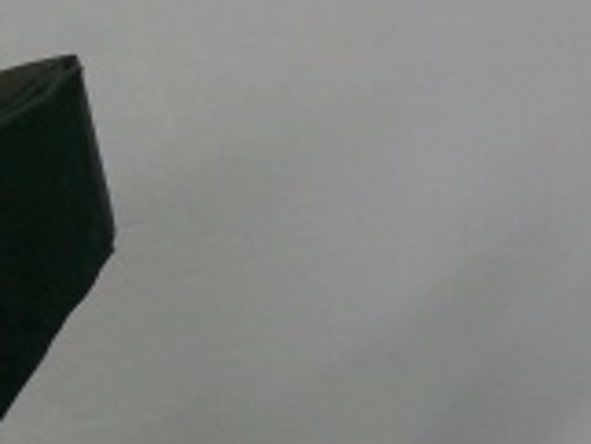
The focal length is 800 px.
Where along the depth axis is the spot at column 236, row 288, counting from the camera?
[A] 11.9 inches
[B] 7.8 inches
B
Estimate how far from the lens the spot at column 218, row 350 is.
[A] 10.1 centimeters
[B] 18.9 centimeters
B
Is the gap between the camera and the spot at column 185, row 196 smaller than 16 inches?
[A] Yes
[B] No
A
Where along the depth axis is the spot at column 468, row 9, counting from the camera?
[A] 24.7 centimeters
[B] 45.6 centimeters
A
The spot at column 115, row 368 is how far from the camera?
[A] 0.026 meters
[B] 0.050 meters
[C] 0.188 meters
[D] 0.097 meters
C
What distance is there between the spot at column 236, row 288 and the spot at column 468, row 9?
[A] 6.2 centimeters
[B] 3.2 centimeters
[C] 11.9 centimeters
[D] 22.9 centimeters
C
